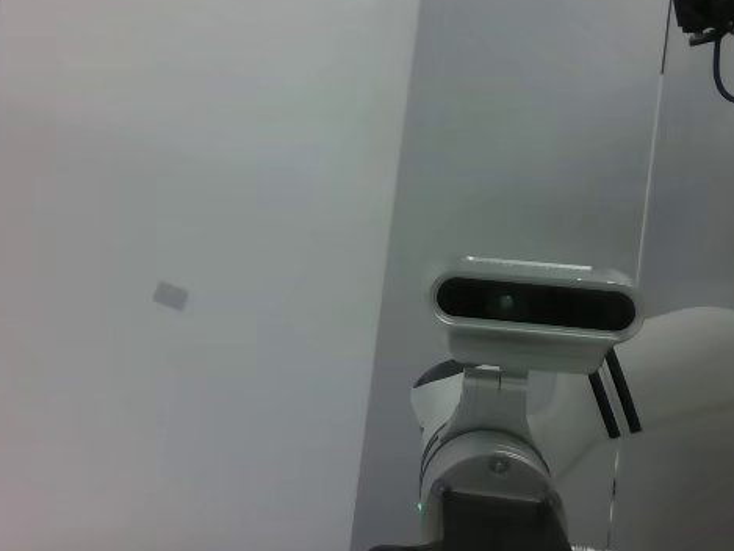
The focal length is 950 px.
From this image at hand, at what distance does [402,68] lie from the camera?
0.91 metres

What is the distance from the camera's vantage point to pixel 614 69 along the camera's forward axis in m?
1.24

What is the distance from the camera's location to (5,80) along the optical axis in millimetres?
864

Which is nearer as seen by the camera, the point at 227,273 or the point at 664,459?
the point at 227,273

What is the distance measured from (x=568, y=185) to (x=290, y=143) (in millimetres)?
475

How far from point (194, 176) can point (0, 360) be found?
0.24 m

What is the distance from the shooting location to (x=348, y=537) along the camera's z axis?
894 millimetres

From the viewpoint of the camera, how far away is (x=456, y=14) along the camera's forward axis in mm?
1264

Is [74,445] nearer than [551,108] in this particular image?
Yes

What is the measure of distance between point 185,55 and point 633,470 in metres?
0.78

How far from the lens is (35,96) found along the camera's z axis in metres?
0.87

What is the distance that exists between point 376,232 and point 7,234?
338 millimetres

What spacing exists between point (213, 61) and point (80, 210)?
0.18 meters

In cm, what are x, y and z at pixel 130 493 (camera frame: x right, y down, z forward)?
(-21.5, 19.9, 87.2)

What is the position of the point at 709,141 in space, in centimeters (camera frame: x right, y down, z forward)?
(43.7, -17.2, 123.4)

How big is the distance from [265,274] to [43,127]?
243 mm

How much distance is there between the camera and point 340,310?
0.90 meters

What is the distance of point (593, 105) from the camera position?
1.24 meters

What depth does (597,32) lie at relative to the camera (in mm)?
1244

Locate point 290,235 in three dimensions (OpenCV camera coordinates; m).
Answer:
(-0.072, -0.038, 0.896)

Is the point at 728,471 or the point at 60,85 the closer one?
the point at 60,85
